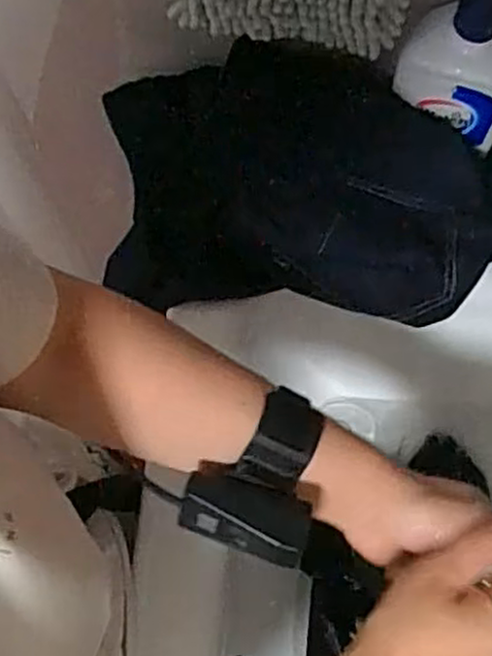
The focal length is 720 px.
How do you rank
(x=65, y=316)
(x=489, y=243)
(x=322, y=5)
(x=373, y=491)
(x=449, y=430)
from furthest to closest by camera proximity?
(x=449, y=430)
(x=489, y=243)
(x=322, y=5)
(x=373, y=491)
(x=65, y=316)

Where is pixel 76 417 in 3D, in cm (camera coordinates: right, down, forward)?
(-9.0, 4.8, 38.2)

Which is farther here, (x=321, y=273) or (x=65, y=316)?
(x=321, y=273)

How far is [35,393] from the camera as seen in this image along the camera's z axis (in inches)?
14.50

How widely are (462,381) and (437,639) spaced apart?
0.311m

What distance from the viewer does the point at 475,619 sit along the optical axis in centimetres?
35.0

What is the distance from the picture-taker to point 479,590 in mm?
367

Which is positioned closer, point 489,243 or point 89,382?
point 89,382

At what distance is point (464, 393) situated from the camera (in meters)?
0.629

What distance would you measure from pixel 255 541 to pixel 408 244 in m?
0.302

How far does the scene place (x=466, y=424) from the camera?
634 millimetres

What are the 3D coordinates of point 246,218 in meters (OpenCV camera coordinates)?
(0.000, -0.088, 0.599)

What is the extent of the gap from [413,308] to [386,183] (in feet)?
0.329

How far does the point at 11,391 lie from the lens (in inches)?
14.39

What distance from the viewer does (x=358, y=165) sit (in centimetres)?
58.1

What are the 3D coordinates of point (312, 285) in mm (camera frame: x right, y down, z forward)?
(55, -33, 589)

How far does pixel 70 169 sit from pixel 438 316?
1.541 ft

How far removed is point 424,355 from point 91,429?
13.50 inches

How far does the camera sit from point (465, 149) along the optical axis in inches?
22.12

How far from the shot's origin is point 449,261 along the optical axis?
1.882 ft

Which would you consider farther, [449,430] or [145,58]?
[145,58]

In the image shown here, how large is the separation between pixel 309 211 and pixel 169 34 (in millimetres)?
232

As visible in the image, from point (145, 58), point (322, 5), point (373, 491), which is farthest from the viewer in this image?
point (145, 58)
